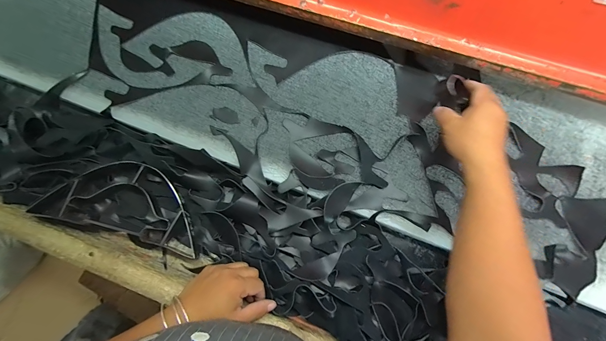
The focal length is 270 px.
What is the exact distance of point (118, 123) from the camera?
48.2 cm

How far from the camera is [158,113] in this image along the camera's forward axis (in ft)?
1.59

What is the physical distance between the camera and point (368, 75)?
488 mm

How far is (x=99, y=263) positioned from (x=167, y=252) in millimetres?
90

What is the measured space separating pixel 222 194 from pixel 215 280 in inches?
5.71

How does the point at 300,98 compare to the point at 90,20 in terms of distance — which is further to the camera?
the point at 90,20

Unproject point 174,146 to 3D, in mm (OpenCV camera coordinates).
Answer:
(-214, -41, 457)

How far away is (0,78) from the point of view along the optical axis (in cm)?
52.1

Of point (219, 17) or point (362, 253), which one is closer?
point (362, 253)

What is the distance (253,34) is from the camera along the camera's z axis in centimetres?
50.9

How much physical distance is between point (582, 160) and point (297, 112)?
0.46 metres

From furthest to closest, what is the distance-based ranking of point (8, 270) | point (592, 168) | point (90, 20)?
point (8, 270) → point (90, 20) → point (592, 168)

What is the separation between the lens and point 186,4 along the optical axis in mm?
521

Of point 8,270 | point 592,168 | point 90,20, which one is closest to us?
point 592,168

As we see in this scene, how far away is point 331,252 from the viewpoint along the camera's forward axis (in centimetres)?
43.8

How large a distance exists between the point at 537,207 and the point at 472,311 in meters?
0.24

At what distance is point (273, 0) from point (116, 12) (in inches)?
12.68

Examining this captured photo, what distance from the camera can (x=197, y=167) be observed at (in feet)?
1.67

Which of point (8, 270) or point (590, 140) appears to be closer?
point (590, 140)

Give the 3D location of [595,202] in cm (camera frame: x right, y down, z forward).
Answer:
(45.1, 4.9, 42.4)

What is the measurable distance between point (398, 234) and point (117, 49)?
61.4cm

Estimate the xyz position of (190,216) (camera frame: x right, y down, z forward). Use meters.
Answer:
(-0.186, 0.076, 0.454)

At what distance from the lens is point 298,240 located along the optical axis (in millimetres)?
450
